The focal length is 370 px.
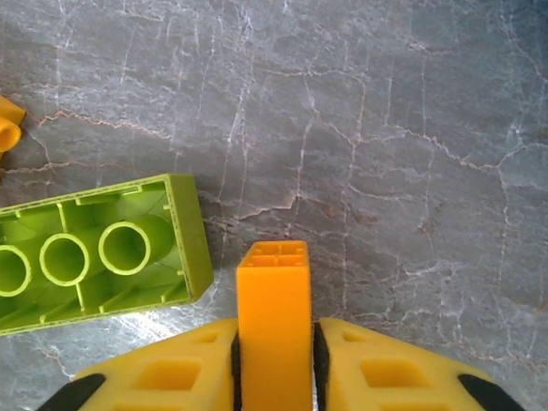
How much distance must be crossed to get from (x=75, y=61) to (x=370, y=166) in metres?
0.09

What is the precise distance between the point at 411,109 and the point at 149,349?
0.09 metres

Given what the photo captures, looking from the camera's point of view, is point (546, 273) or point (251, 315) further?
point (546, 273)

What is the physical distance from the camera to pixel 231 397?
79 mm

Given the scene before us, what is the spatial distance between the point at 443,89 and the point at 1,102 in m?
0.13

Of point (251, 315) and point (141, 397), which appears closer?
point (141, 397)

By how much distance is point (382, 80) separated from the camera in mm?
102

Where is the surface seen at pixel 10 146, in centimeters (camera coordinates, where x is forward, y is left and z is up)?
(10.9, 7.8, 1.7)

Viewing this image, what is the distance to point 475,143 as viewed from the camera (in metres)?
0.10

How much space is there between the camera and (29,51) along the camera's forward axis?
111 mm

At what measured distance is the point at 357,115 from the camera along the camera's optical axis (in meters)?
0.10

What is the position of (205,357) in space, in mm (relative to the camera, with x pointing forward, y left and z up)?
(71, 13, -29)

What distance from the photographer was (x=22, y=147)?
11.4cm

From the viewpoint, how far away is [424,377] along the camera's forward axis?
0.07 meters

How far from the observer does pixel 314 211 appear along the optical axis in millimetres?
107

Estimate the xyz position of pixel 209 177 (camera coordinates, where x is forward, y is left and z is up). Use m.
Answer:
(0.109, 0.019, 0.008)

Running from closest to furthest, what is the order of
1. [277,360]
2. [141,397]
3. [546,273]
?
[141,397] < [277,360] < [546,273]

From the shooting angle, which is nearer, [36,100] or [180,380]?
[180,380]

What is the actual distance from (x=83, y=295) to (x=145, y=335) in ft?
0.09

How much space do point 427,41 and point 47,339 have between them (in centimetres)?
14.7

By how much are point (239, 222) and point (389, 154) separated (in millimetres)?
48

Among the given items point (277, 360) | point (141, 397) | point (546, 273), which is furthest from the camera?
point (546, 273)

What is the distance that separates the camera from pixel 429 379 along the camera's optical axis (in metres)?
0.06
